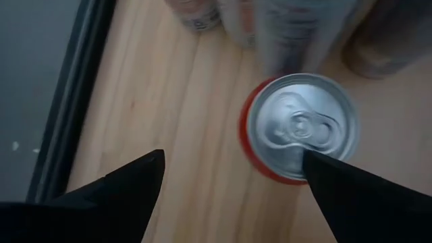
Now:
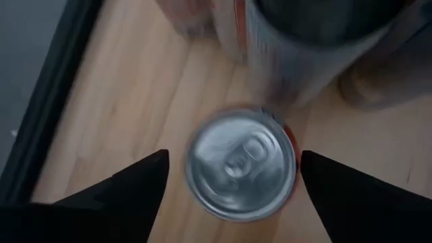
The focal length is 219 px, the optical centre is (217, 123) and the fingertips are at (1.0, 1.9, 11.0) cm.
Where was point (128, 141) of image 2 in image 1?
[148, 133]
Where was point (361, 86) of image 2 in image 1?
[365, 53]
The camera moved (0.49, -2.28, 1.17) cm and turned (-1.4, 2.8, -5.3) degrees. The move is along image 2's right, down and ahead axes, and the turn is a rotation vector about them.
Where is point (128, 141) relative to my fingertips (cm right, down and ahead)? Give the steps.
Same point in image 1: (148, 133)
Lens distortion: small
Corrected for the turn = (148, 133) rotated by (1.4, -2.8, 5.3) degrees = (136, 121)
Parallax in y = 121 - 141 = -20 px
Pixels from centre = 121 - 123 = -2 px
Depth = (focal length × move down - pixels from centre × move ahead) / parallax = (219 × (-2.28) - (-2) × 1.17) / (-20) = (-499.32 - (-2.34)) / (-20) = -496.98 / (-20) = 24.8 cm
Right of the camera = (x - centre x) × depth / focal length = (128 - 217) × 24.8 / 219 = -10.1 cm
Down from the camera = (y - centre y) × depth / focal length = (141 - 123) × 24.8 / 219 = 2.0 cm
Offset = (right, down, depth) - fingertips = (-10.1, 2.0, 24.8) - (1.0, 1.9, 11.0) = (-11.1, 0.1, 13.8) cm
Would the fingertips close on that exact spot? no
